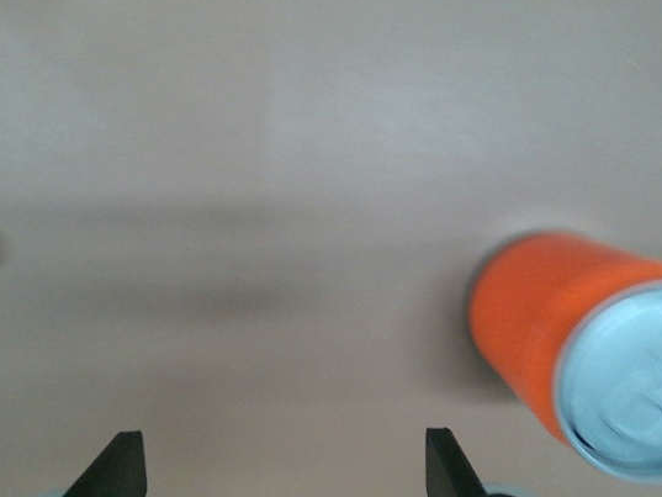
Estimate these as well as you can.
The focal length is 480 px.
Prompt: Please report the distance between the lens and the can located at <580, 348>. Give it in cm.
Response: That's 37.1 cm.

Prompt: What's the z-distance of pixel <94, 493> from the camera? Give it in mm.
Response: Roughly 113 mm from the viewpoint.

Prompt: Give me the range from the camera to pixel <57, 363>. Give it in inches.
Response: Its depth is about 23.2 in.

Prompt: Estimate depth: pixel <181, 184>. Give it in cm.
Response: It's roughly 54.6 cm from the lens.

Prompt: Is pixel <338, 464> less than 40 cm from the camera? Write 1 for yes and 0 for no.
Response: 0

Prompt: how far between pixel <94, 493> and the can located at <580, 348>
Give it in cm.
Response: 36.1 cm or so.

